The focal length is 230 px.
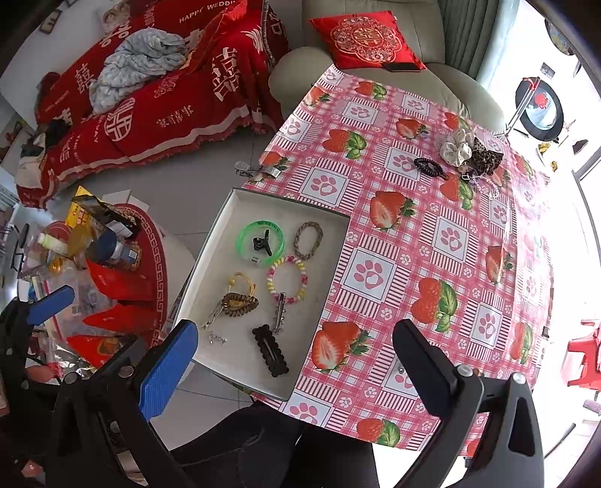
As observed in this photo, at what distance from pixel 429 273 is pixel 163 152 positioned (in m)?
1.378

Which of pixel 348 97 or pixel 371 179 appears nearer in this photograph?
pixel 371 179

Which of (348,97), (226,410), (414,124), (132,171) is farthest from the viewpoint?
(132,171)

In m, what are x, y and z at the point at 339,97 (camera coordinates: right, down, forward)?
(0.114, -0.403, 0.481)

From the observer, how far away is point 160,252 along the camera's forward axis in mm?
632

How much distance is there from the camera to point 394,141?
1.388ft

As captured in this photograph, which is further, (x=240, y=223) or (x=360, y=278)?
(x=240, y=223)

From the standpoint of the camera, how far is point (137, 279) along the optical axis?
552 mm

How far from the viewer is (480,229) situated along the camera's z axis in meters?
0.345

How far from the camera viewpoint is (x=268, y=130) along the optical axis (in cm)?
102.9

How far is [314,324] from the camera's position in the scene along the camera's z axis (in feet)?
1.083

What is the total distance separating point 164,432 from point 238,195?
1.189 meters

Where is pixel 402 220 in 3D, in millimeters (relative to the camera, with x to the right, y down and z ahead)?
(188, -63, 368)

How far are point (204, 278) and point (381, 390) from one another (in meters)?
0.342

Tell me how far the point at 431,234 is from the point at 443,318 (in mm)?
147

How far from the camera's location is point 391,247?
0.357 metres

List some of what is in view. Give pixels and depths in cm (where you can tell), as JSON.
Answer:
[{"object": "cream scrunchie", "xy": [457, 148], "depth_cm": 37.4}, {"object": "black coil hair tie", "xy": [427, 165]}, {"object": "leopard-print scrunchie", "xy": [485, 157]}, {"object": "pink strawberry-and-paw-print tablecloth", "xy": [375, 273], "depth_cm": 34.8}]

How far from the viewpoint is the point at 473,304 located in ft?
1.014
